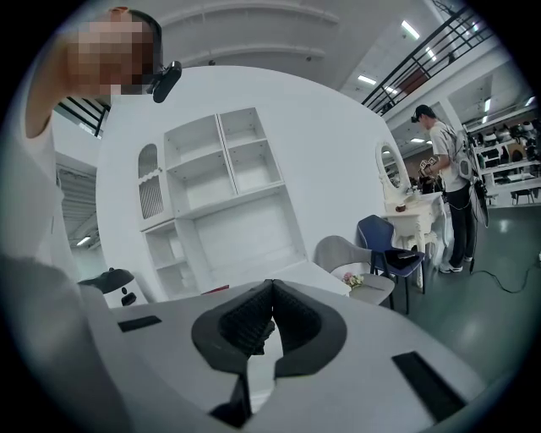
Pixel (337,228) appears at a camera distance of 107.8 centimeters.
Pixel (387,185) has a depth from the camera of 117.3 centimeters.
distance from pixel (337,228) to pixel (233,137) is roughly 121.8 centimeters
